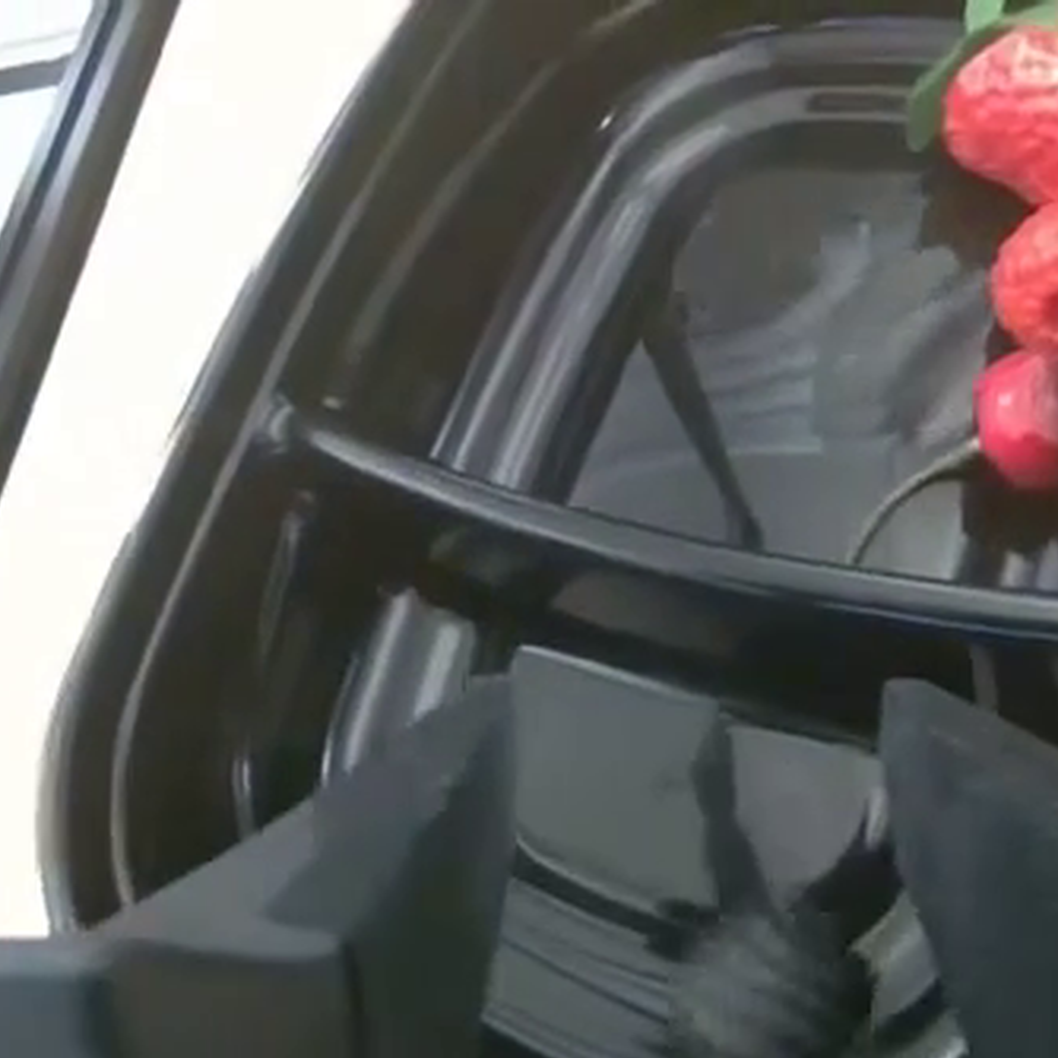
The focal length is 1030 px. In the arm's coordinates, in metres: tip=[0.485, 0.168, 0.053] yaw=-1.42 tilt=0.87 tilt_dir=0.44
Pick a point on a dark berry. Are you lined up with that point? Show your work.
Dark berry: at (761, 989)
Spot straight below the gripper: (797, 840)
Gap right in the image ≈ -0.006 m
Gap up in the image ≈ -0.020 m
Image right, in the arm's axes = (cos(yaw), sin(yaw)) = (cos(-1.42), sin(-1.42)) = (0.150, -0.989)
Image up, in the arm's axes = (-sin(yaw), cos(yaw)) = (0.989, 0.150)
Move = gap right × image right + gap up × image up = -0.006 × (0.150, -0.989) + (-0.020) × (0.989, 0.150) = (-0.021, 0.003) m
Target = tip + move = (0.485, 0.168) + (-0.021, 0.003) = (0.464, 0.171) m
Length of the move = √((-0.021)² + 0.003²) = 0.021 m
Lined up (within 0.02 m)? 0.021 ≥ 0.02, so no
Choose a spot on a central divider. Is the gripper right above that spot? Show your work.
Central divider: at (745, 565)
Spot straight below the gripper: (797, 840)
Gap right in the image ≈ 0.001 m
Gap up in the image ≈ 0.028 m
Image right, in the arm's axes = (cos(yaw), sin(yaw)) = (cos(-1.42), sin(-1.42)) = (0.150, -0.989)
Image up, in the arm's axes = (-sin(yaw), cos(yaw)) = (0.989, 0.150)
Move = gap right × image right + gap up × image up = 0.001 × (0.150, -0.989) + 0.028 × (0.989, 0.150) = (0.028, 0.003) m
Target = tip + move = (0.485, 0.168) + (0.028, 0.003) = (0.513, 0.171) m
Length of the move = √(0.028² + 0.003²) = 0.028 m
Lined up (within 0.02 m)? 0.028 ≥ 0.02, so no
